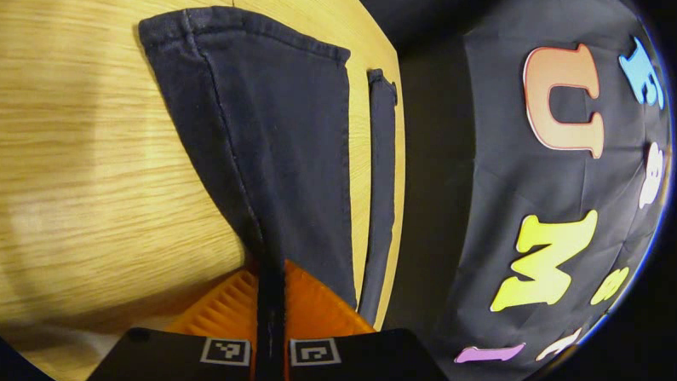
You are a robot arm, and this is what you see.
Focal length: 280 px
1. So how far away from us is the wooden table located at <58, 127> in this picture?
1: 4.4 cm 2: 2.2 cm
1
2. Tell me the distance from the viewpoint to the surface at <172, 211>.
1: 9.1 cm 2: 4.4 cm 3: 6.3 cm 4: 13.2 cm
1
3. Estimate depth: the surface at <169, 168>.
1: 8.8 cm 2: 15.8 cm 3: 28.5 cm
1
